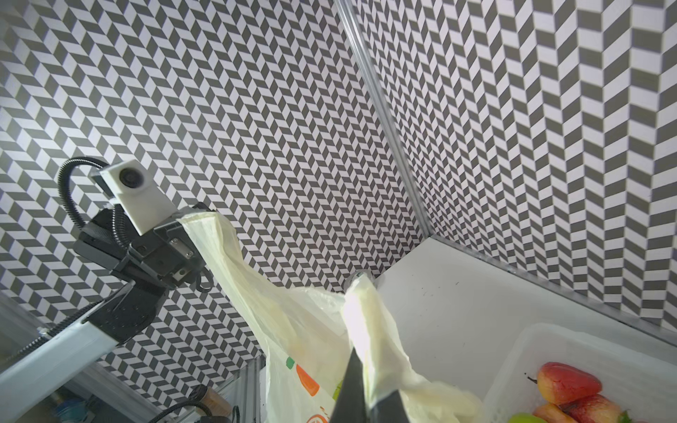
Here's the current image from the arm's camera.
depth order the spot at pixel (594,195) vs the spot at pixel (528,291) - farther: spot at pixel (528,291)
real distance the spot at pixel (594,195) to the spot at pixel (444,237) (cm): 49.2
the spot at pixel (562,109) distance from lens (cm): 35.2
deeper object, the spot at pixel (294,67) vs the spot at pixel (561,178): spot at pixel (294,67)
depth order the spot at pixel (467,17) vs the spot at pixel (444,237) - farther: spot at pixel (444,237)
